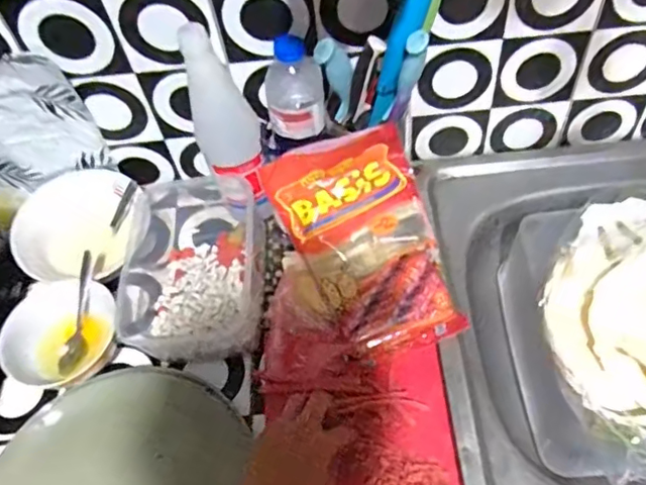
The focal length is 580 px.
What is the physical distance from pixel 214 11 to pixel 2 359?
398 millimetres

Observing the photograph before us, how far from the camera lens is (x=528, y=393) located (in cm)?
65.1

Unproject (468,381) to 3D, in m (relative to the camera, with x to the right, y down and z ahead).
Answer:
(0.150, 0.143, 0.587)

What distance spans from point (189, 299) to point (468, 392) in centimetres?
31.5

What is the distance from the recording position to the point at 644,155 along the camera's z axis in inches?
27.62

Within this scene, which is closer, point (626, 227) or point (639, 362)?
point (639, 362)

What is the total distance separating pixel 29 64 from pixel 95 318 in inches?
10.62

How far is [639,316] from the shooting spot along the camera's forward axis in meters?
0.521

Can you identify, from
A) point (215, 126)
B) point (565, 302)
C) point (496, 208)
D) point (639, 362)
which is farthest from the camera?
point (496, 208)

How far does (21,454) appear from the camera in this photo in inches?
22.56

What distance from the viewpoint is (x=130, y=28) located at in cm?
58.3

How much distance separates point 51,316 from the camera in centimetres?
65.1

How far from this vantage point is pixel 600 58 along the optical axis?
62.8cm

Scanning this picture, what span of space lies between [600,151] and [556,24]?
0.671 feet

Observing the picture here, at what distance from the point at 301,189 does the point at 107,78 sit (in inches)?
9.32

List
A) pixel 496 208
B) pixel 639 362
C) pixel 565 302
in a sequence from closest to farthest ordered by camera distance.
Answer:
pixel 639 362 → pixel 565 302 → pixel 496 208

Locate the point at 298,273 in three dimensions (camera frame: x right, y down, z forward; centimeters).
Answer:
(-2.6, 3.3, 61.8)

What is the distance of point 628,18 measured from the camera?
0.583m

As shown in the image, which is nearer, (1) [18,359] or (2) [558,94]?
(1) [18,359]

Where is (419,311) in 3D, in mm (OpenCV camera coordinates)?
(101, 72, 599)

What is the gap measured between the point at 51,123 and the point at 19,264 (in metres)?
0.163

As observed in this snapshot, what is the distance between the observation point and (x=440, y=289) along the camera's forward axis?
60.0 centimetres

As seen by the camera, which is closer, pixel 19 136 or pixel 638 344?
pixel 638 344
